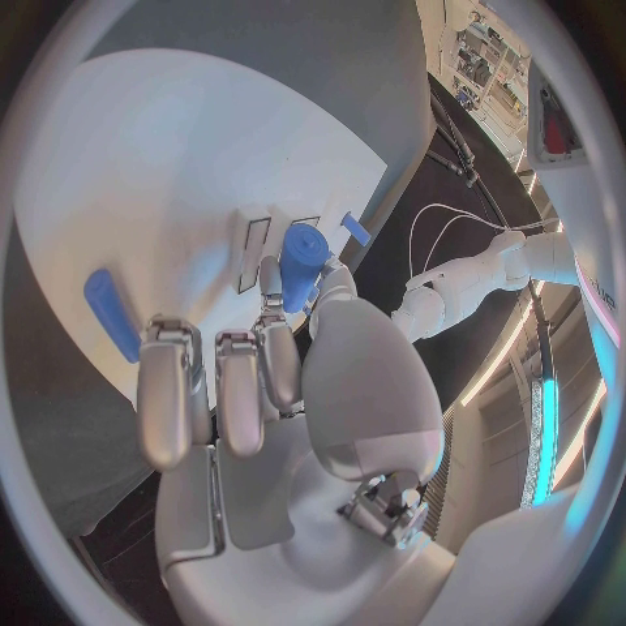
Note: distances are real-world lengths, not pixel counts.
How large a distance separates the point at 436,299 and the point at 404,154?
0.250 meters

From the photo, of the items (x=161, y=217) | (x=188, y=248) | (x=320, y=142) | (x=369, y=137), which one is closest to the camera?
(x=161, y=217)

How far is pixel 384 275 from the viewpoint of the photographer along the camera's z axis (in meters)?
0.682

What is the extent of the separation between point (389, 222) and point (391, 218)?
0.64 inches

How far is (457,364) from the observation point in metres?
0.784

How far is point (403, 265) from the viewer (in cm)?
63.0

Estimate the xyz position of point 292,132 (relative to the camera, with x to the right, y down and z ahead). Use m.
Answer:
(-0.009, -0.089, 0.087)

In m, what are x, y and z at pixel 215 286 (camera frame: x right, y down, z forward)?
(-0.069, -0.015, 0.123)

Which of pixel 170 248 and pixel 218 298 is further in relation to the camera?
pixel 218 298

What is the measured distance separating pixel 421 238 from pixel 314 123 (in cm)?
64.7

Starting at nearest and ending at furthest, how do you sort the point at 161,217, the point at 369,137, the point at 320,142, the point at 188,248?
the point at 161,217
the point at 188,248
the point at 320,142
the point at 369,137

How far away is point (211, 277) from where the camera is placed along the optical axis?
0.113m

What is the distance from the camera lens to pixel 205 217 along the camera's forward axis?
8.2cm

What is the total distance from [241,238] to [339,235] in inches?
7.78

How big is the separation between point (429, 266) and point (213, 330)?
0.724 m

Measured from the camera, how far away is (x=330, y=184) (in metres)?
0.159

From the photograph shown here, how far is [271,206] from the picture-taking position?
118mm

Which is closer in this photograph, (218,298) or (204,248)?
(204,248)

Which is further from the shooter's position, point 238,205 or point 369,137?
point 369,137

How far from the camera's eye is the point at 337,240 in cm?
27.5

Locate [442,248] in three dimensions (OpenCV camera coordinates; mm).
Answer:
(508, -189, 529)

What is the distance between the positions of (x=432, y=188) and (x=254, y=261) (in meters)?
0.701

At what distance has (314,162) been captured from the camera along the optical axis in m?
0.121
